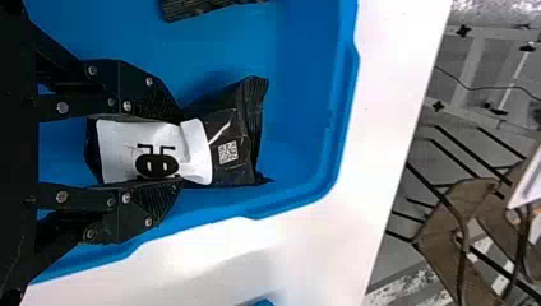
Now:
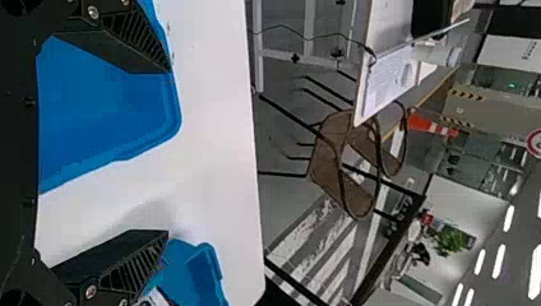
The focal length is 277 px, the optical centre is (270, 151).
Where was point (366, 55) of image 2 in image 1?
out of view
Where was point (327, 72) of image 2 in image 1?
[466, 127]
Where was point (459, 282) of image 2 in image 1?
out of view
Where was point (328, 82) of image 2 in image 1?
[464, 138]
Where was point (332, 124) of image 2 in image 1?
[464, 191]
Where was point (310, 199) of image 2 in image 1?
[402, 262]
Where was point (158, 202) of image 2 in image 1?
[263, 255]
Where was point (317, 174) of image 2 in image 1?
[426, 243]
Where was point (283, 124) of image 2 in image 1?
hidden
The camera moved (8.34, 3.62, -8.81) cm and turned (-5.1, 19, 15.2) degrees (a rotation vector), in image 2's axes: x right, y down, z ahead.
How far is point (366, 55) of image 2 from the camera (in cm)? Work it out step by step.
Match in image 1: out of view, so can't triangulate
Depth by eye ≈ 95.8 cm
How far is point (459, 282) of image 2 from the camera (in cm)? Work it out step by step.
Match in image 1: out of view, so can't triangulate
Depth by eye ≈ 838.4 cm
